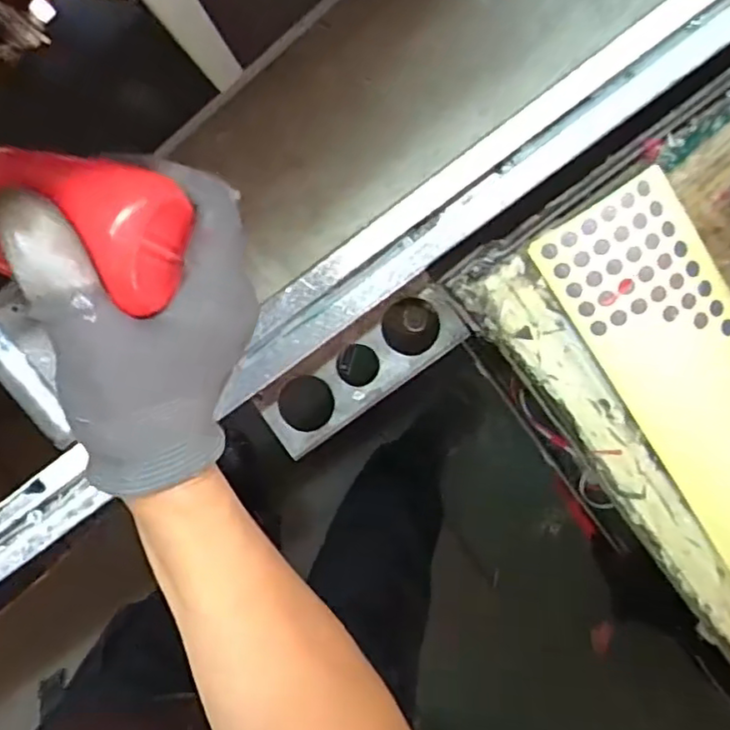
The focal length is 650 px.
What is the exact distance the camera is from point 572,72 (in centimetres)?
36.7

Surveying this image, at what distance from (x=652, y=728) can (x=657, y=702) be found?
0.08 meters

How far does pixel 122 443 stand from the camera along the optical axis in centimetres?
23.8

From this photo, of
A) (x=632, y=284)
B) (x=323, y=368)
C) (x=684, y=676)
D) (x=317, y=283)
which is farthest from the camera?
(x=684, y=676)

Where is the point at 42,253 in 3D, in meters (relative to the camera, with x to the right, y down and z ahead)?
(-0.099, -0.034, 0.198)

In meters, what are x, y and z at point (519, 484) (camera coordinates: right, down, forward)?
(0.286, 0.221, 1.195)

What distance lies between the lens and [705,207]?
1.166 ft

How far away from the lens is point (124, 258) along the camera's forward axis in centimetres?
20.7

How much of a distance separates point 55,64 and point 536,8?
0.842 feet

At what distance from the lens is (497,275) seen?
0.36 meters

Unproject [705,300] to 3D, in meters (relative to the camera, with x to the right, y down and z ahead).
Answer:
(0.185, -0.035, 0.351)

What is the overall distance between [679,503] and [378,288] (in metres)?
0.22

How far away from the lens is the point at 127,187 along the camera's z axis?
0.689 ft

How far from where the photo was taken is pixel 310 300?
38.4 centimetres

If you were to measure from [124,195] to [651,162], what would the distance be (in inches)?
10.98

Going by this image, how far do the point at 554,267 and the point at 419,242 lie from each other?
79 mm

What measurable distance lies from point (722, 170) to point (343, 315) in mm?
224

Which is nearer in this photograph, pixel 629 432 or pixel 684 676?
pixel 629 432

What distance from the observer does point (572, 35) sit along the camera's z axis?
361mm

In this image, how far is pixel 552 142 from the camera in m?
0.37

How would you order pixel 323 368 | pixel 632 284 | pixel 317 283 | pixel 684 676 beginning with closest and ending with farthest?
pixel 632 284
pixel 317 283
pixel 323 368
pixel 684 676

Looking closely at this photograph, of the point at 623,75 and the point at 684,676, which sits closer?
the point at 623,75

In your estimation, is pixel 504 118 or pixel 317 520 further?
pixel 317 520
